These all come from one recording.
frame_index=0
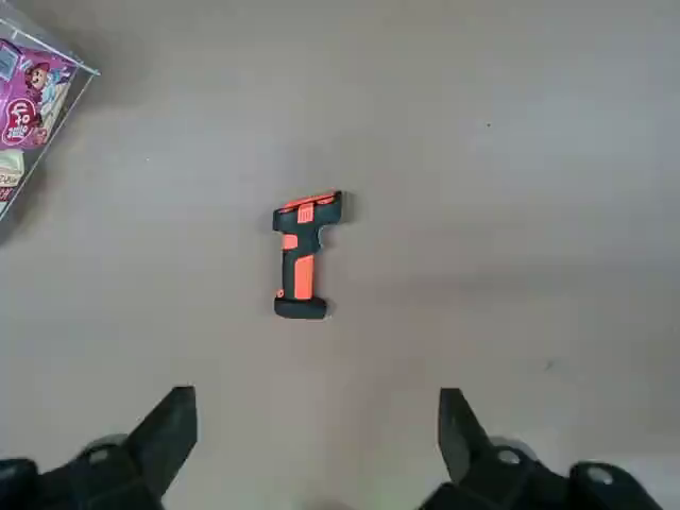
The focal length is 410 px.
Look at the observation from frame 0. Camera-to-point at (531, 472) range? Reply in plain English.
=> Close to 9 cm.
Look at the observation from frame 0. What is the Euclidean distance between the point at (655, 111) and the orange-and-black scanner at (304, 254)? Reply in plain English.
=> Straight line: 55 cm.
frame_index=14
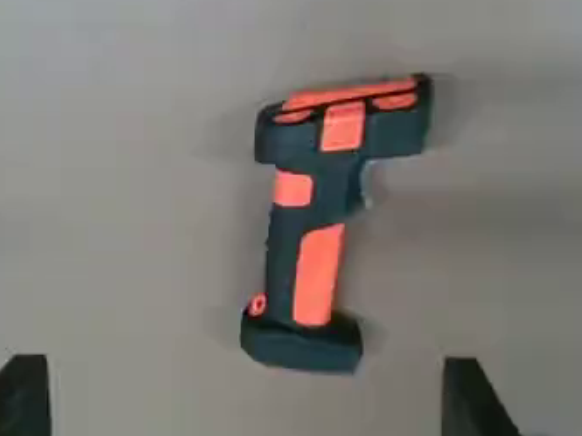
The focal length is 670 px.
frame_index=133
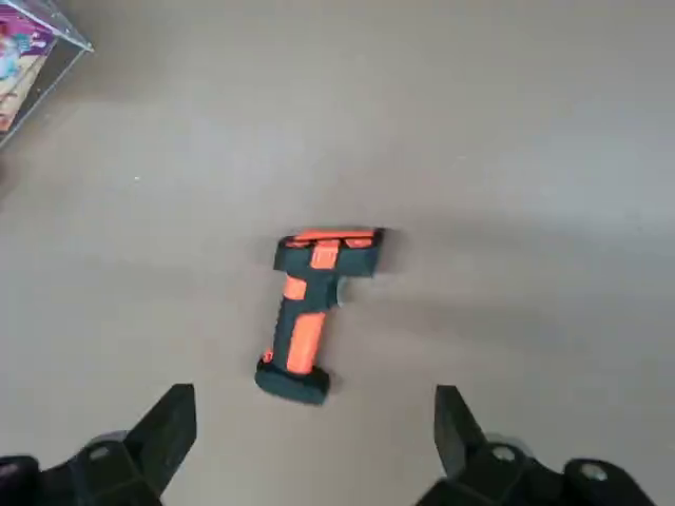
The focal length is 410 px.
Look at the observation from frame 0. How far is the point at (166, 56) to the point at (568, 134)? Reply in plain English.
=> They're about 59 cm apart.
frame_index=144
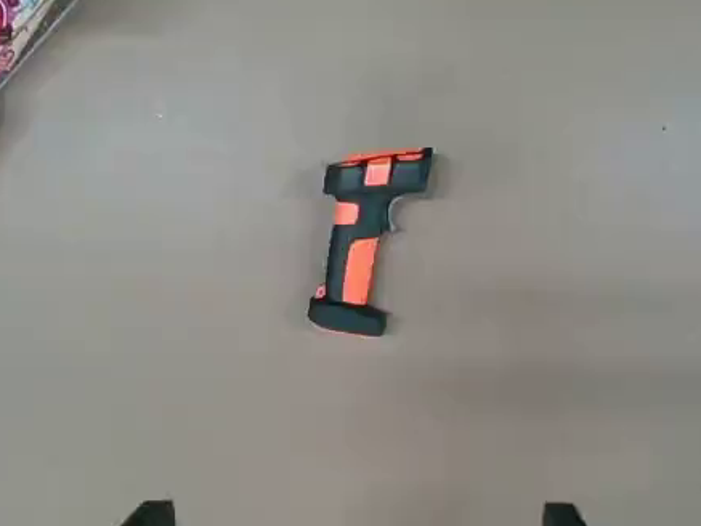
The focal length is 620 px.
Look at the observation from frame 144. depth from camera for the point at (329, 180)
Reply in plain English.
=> 62 cm, roughly.
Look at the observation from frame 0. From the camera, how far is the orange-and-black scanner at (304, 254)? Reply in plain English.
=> Roughly 61 cm.
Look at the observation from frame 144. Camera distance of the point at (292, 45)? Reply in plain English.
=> Close to 63 cm.
